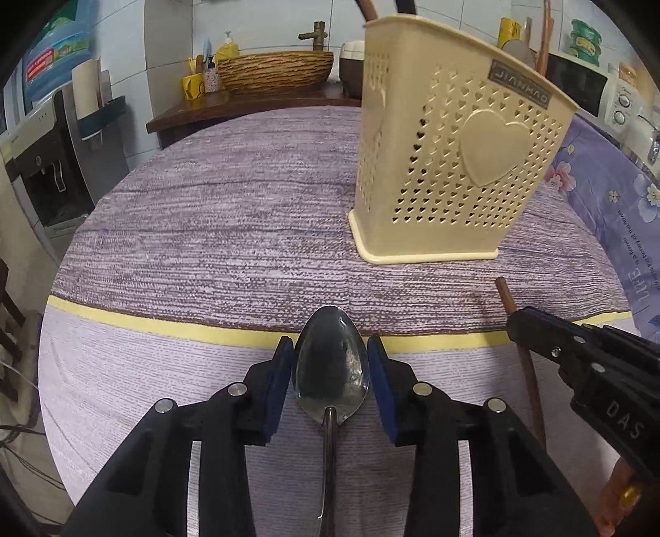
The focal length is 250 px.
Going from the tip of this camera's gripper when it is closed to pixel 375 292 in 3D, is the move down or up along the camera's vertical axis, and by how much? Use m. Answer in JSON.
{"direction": "up", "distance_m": 0.025}

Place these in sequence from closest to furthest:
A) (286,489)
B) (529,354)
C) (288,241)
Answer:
(286,489), (529,354), (288,241)

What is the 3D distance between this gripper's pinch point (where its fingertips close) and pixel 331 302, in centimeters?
3.0

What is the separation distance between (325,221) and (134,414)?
0.639 feet

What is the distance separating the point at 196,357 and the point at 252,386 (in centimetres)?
6.4

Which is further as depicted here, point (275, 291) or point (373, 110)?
point (275, 291)

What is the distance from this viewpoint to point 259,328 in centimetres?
14.0

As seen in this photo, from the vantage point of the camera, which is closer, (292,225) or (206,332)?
(206,332)

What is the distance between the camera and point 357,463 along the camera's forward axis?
96 millimetres

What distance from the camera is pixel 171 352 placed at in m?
0.123

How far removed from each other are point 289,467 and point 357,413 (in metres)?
0.044

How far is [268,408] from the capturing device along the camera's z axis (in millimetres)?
74

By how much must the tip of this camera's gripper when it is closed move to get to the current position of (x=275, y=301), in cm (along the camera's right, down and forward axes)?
(-3.3, -2.0, 2.1)

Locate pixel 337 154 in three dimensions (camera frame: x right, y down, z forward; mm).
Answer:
(9, -152, 289)

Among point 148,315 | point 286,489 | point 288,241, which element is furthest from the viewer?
point 288,241

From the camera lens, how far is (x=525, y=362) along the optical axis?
10.7 centimetres

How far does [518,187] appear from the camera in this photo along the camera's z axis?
0.133 metres

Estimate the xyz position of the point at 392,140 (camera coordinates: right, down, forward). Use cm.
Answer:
(3.0, -6.7, 10.8)

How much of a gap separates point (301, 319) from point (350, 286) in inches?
1.51

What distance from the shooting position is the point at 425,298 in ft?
0.525

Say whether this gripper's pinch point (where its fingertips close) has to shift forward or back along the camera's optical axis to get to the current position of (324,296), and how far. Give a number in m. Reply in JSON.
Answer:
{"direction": "forward", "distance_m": 0.026}

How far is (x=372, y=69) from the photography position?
0.103 metres

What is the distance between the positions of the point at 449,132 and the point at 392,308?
108mm

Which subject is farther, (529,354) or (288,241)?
(288,241)

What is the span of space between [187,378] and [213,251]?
0.096 m

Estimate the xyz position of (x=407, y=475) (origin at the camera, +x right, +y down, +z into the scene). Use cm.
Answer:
(3.7, 9.6, 9.1)

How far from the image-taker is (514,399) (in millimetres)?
114
